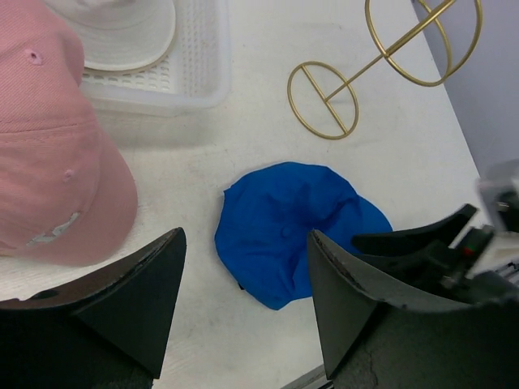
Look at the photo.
measured fingertip distance to the white basket at (191, 80) - 12 in
the white hat at (125, 34) forward distance from tips along the gripper's axis - 11 in
the pink cap at (69, 192) sideways distance from gripper - Left by 4 in
gripper advance to level with the royal blue cap at (285, 200) - 7 in
